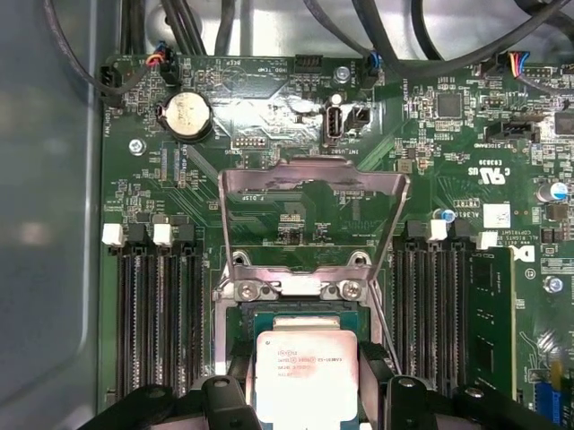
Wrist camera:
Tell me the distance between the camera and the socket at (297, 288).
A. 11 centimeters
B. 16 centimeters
B
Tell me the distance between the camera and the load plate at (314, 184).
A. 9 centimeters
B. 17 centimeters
B
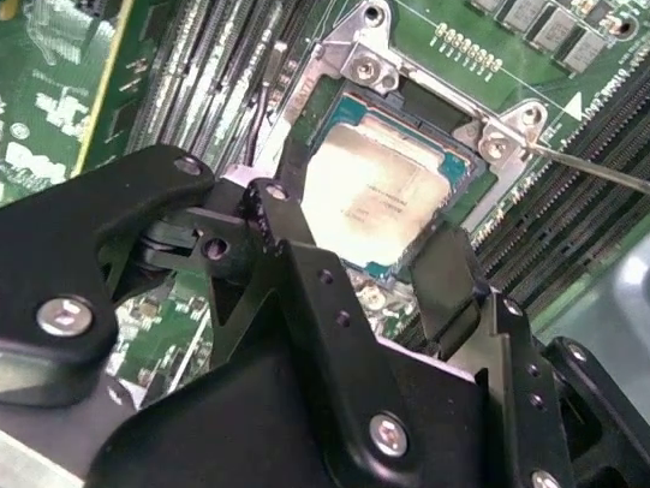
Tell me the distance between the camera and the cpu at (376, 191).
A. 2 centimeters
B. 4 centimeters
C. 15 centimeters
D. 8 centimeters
C
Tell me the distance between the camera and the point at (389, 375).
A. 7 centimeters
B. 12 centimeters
A
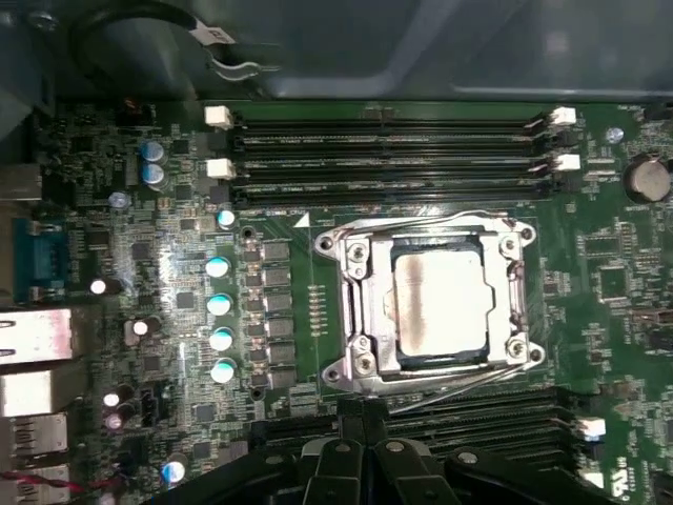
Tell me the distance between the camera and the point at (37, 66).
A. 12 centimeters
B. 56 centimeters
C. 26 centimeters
A
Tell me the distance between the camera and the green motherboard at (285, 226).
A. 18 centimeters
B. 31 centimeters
A
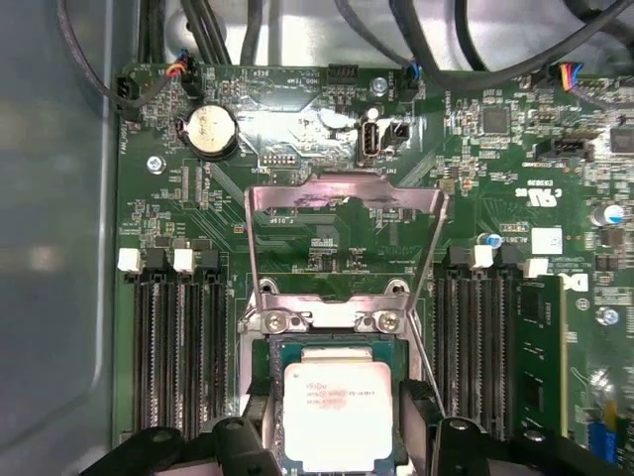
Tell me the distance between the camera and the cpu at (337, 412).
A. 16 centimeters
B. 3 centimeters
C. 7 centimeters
A
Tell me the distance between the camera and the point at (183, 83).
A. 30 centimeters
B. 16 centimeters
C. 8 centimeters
B
